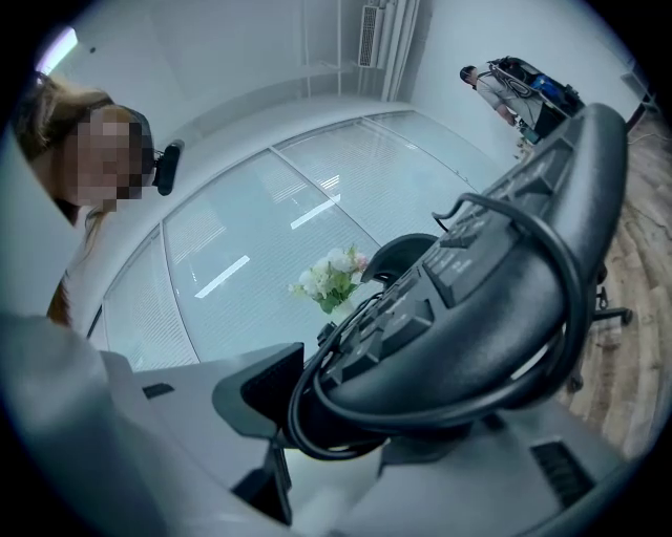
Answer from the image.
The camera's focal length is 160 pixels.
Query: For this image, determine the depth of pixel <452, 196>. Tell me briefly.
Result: Estimated at 93.7 centimetres.
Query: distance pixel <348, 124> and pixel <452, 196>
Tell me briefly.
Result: Close to 123.1 centimetres.
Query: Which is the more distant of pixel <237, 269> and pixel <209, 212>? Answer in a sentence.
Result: Pixel <209, 212> is further.
